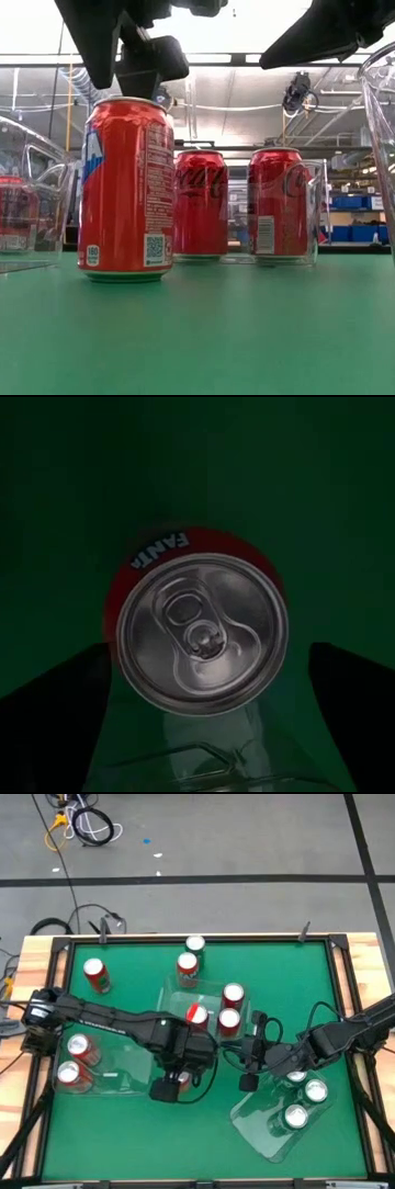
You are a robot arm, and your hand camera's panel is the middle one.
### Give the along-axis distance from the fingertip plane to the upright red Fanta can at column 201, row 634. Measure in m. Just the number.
0.006

